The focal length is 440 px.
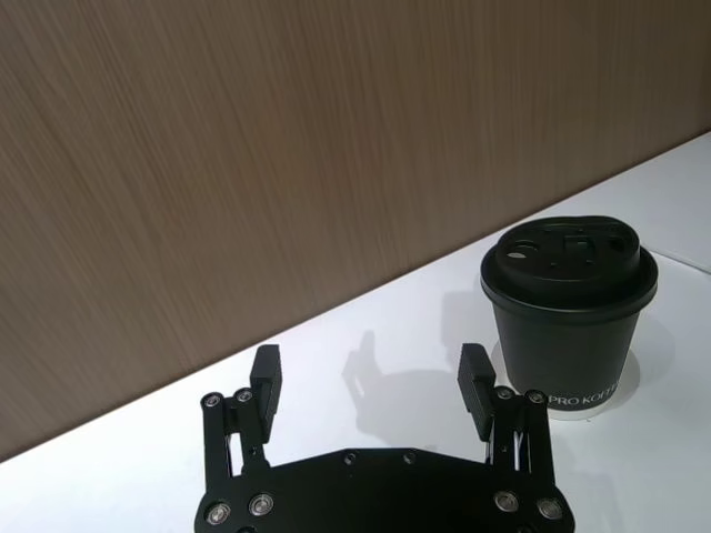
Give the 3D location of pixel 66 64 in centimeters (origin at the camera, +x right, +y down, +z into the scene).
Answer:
(-18.1, -12.1, 26.9)

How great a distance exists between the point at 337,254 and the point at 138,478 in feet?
0.77

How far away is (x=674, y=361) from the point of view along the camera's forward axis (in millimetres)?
281

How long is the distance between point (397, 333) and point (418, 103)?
0.668 ft

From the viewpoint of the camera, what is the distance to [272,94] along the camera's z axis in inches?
13.04

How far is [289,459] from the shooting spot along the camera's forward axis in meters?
0.28

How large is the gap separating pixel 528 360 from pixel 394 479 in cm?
15.1

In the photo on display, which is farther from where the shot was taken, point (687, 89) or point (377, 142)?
point (687, 89)

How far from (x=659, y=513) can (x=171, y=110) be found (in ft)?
1.20

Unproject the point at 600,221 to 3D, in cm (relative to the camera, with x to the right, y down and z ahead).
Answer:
(13.9, -2.2, 24.8)

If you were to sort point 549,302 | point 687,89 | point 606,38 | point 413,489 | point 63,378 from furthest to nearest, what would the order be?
point 687,89
point 606,38
point 63,378
point 549,302
point 413,489

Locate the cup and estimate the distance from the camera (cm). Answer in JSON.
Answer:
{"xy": [568, 312], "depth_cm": 20.4}

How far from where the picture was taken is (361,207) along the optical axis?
40.5 cm

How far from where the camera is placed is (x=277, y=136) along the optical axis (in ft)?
1.13

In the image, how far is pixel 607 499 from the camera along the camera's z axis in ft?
0.70

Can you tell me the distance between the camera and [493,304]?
235mm

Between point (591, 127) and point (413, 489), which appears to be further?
point (591, 127)

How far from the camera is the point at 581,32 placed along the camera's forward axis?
0.44 meters
